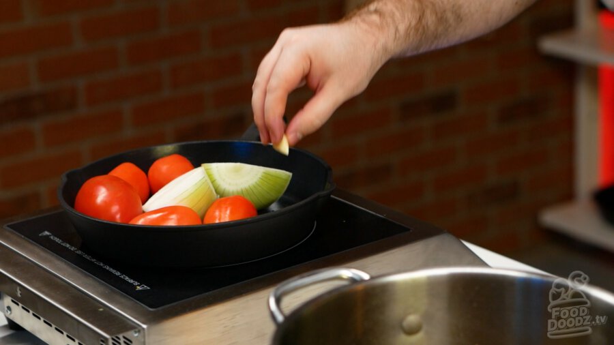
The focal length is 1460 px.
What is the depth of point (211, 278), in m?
1.359
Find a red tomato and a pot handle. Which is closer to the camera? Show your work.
Red tomato: at (168, 217), depth ≈ 137.5 cm
Pot handle: at (308, 281), depth ≈ 119.8 cm
Comparison: 119.8 < 137.5
Answer: pot handle
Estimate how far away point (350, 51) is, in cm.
151.6
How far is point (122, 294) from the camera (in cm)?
132.2
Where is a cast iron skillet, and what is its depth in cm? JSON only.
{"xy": [209, 236], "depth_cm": 134.4}
